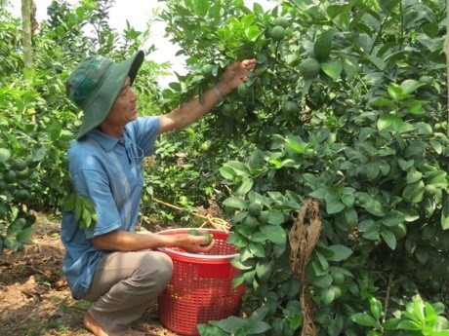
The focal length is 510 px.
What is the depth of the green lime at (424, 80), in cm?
175.7
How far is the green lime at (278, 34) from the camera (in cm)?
194.8
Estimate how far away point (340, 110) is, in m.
2.207
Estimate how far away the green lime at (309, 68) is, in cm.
171.0
